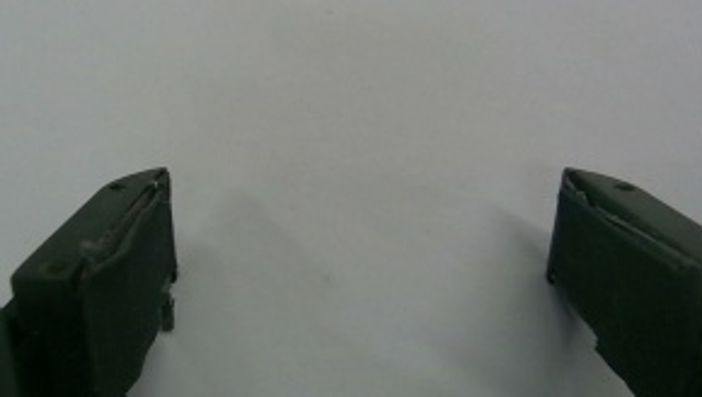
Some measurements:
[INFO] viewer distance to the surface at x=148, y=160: 0.114 m.
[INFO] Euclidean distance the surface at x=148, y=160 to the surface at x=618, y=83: 0.115 m.
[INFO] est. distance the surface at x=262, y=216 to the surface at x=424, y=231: 0.034 m.
